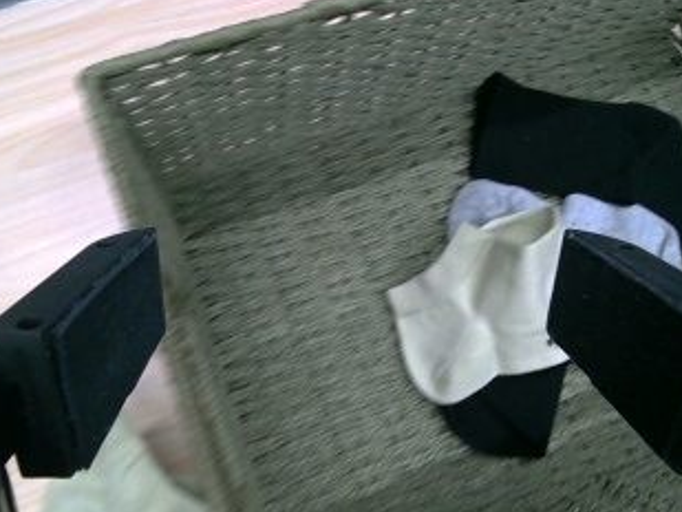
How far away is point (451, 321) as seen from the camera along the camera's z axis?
26.3 centimetres

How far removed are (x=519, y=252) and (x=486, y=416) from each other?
95 millimetres

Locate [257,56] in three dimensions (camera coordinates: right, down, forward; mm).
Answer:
(-37, -87, 207)

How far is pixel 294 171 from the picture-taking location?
0.30 metres

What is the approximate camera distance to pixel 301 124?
27.7 centimetres

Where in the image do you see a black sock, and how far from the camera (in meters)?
[588,140], 0.318 meters

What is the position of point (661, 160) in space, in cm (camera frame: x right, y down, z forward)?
(21.1, -6.3, 32.0)

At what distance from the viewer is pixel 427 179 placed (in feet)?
1.00

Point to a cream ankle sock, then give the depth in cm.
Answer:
(484, 305), 25.6 cm

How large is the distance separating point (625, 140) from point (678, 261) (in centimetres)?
8.5

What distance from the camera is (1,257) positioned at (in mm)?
272

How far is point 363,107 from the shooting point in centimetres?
28.6

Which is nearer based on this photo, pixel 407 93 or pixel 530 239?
pixel 530 239

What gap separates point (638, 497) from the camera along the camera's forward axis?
0.27 m

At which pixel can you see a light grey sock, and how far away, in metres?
[621, 221], 0.301 metres

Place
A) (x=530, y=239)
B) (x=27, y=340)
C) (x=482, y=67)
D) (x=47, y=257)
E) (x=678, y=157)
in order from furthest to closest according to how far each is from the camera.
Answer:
(x=678, y=157)
(x=482, y=67)
(x=47, y=257)
(x=530, y=239)
(x=27, y=340)

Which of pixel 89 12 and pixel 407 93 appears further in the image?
pixel 89 12

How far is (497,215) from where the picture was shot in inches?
11.15

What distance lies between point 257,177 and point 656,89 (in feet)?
0.94

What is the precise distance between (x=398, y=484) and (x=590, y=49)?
1.017 ft
